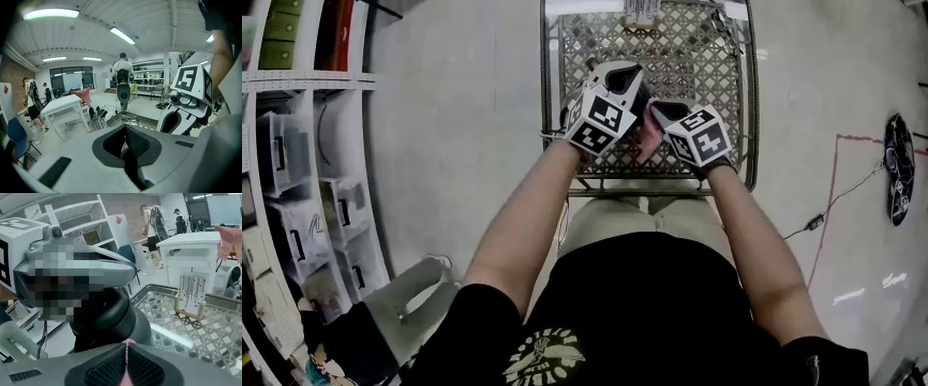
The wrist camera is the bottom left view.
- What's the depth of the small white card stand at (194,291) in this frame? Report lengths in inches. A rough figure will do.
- 10 in
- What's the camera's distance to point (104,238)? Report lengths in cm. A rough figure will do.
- 216 cm
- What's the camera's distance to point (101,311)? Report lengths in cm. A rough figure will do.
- 11 cm
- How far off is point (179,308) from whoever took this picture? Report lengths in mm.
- 308 mm
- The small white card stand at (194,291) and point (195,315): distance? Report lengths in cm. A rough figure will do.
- 8 cm
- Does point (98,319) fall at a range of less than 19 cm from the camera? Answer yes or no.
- yes
